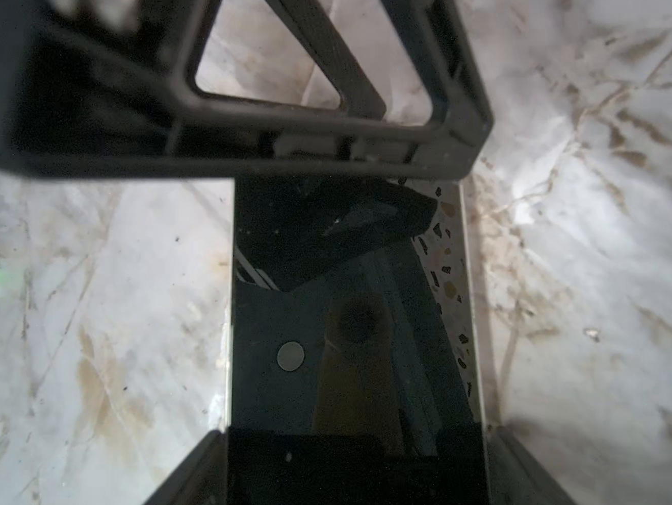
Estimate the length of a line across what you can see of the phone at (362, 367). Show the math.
Actual span: about 7.2 cm
Opposite edges: (231, 368), (476, 367)
Apparent span = sqrt((476 - 231)^2 + (368 - 367)^2) = 245 px
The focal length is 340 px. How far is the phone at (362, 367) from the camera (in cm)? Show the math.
Distance from the camera = focal length * actual span / apparent span = 340 * 7.2 / 245 = 10.0 cm
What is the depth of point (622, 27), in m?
0.107
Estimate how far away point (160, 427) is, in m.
0.134
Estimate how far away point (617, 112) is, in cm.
10.3
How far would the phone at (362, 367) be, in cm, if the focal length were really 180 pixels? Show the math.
Distance from the camera = focal length * actual span / apparent span = 180 * 7.2 / 245 = 5.3 cm
